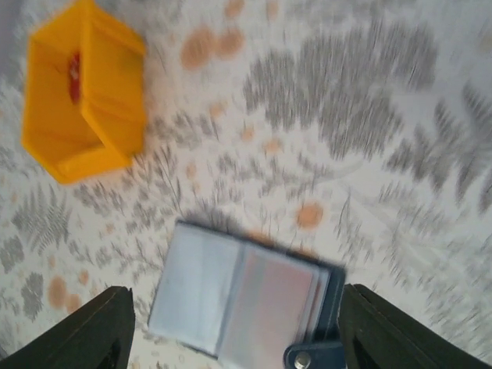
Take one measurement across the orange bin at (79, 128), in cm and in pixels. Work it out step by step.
True span ~ 13.4 cm
Opposite edges: (25, 84), (142, 94)
Span in pixels = sqrt((142 - 25)**2 + (94 - 84)**2) = 117 px
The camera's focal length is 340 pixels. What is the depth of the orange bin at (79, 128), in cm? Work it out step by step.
Distance = focal length * true span / span in pixels = 340 * 13.4 / 117 = 38.9 cm
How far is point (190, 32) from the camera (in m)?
0.36
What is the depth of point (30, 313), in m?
0.45
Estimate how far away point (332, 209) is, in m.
0.25
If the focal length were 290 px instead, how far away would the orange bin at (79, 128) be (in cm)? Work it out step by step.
Distance = focal length * true span / span in pixels = 290 * 13.4 / 117 = 33.2 cm
